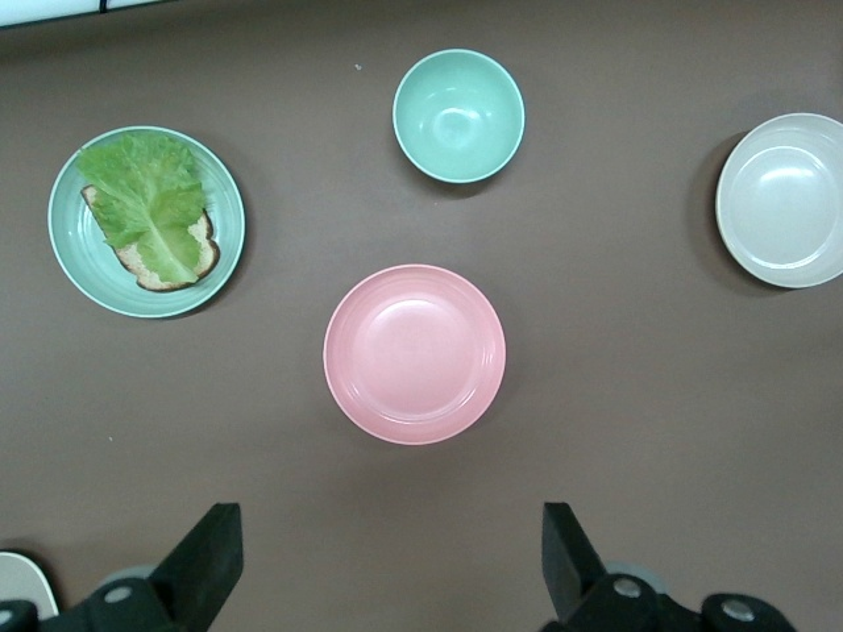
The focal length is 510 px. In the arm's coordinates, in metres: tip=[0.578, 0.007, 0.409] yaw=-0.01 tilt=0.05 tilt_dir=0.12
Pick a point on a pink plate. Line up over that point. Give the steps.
Pink plate: at (414, 358)
Going straight down, the gripper lands at: (397, 348)
Error right in the image ~ 0.018 m
Error up in the image ~ -0.012 m
Image right, in the arm's axes = (cos(yaw), sin(yaw)) = (cos(-0.01), sin(-0.01)) = (1.000, -0.010)
Image up, in the arm's axes = (-sin(yaw), cos(yaw)) = (0.010, 1.000)
Move = error right * image right + error up * image up = 0.018 * (1.000, -0.010) + (-0.012) * (0.010, 1.000) = (0.018, -0.012) m
New position = tip + move = (0.578, 0.007) + (0.018, -0.012) = (0.596, -0.005) m
Length of the move = sqrt(0.018**2 + (-0.012)**2) = 0.022 m
Already lined up (within 0.02 m)? 0.022 >= 0.02, so no
